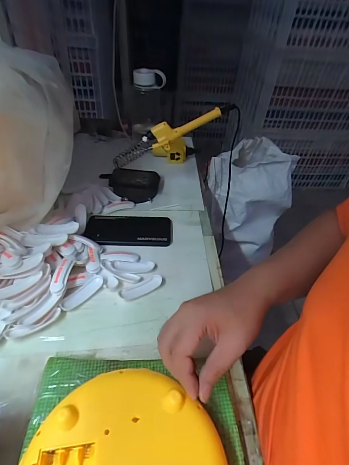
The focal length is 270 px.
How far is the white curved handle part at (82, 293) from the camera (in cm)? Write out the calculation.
Endpoints: (62, 309), (102, 278)
Actual size ≈ 7.8 cm
Apparent size = √((102 - 62)² + (309 - 278)²) = 51 px
Distance = focal length · actual size / apparent size = 270 · 7.8 / 51 = 41.3 cm
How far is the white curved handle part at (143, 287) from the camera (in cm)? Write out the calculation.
Endpoints: (121, 297), (162, 278)
Actual size ≈ 7.2 cm
Apparent size = √((162 - 121)² + (297 - 278)²) = 45 px
Distance = focal length · actual size / apparent size = 270 · 7.2 / 45 = 43.2 cm
